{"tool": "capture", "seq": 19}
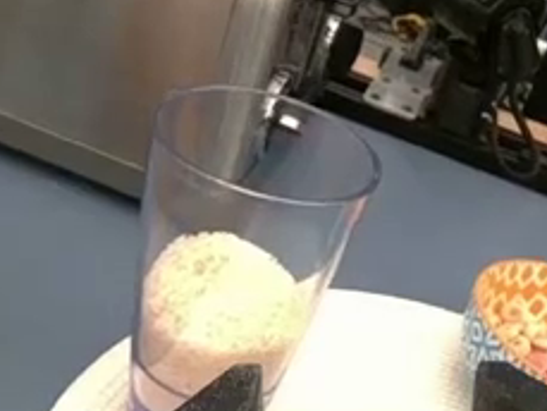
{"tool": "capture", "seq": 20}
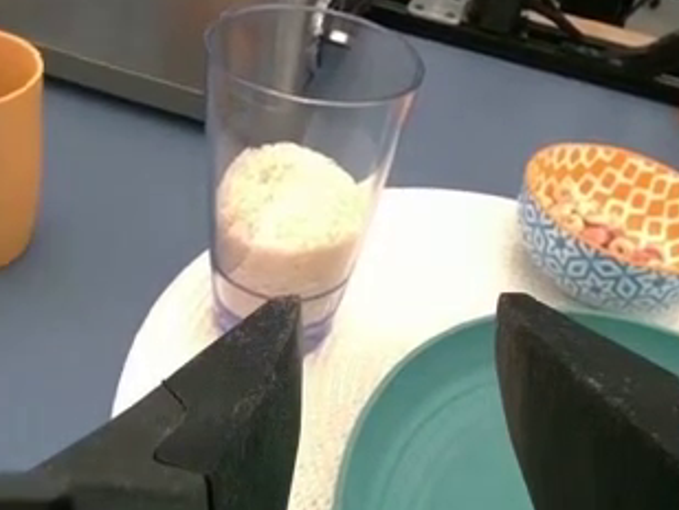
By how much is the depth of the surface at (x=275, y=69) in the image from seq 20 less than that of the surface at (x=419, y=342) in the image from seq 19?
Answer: 0.153 metres.
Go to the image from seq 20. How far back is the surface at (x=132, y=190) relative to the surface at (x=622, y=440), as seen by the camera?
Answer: 0.356 metres.
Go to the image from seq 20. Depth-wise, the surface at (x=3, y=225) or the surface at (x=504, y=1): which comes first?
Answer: The surface at (x=3, y=225).
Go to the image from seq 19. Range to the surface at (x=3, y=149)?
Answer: 0.517 metres.
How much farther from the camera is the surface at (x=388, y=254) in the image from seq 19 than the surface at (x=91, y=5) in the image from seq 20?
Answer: 0.092 metres.
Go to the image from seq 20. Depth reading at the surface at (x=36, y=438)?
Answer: 0.296 metres.
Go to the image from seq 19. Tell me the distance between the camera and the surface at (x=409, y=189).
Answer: 0.629 metres.
